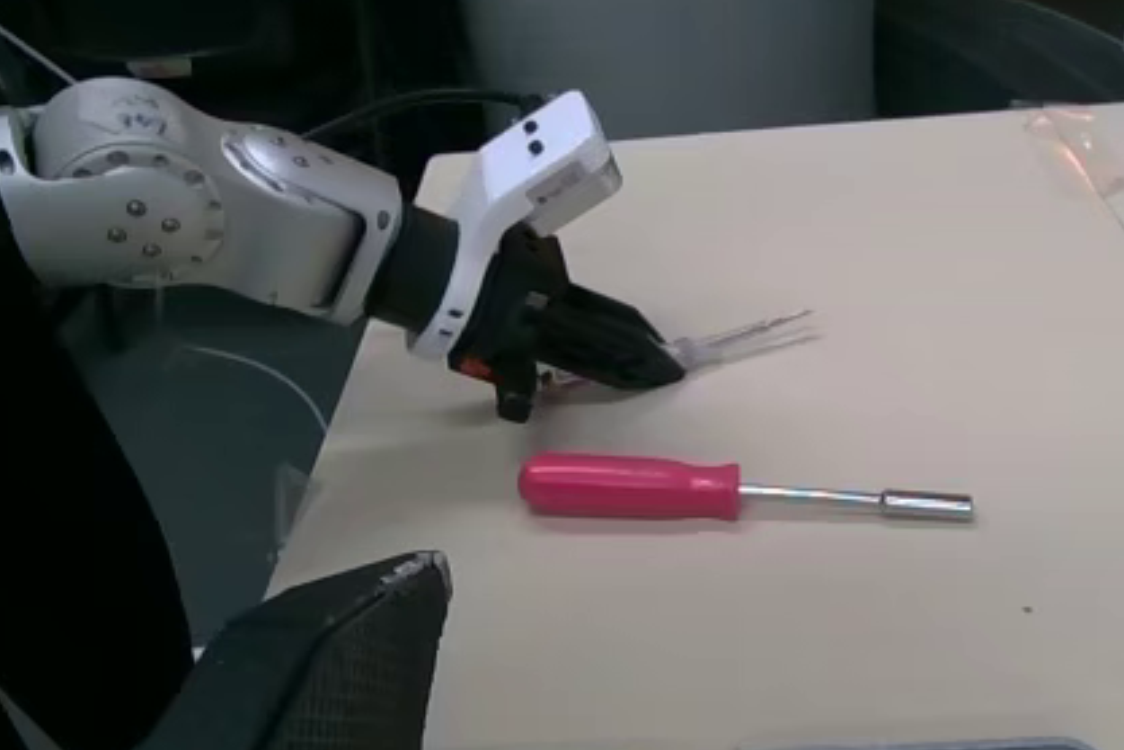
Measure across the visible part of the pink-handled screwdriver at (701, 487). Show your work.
Real size ~ 16.3 cm
Opposite edges: (518, 484), (931, 492)
Size in pixels = sqrt((931 - 518)**2 + (492 - 484)**2) = 413 px
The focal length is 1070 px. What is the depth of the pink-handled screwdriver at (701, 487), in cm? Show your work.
Depth = focal length * real size / size in pixels = 1070 * 16.3 / 413 = 42.2 cm
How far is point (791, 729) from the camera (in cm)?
34.5
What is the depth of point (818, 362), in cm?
49.9
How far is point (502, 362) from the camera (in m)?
0.443
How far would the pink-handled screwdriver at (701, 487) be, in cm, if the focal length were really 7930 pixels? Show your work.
Depth = focal length * real size / size in pixels = 7930 * 16.3 / 413 = 313.0 cm
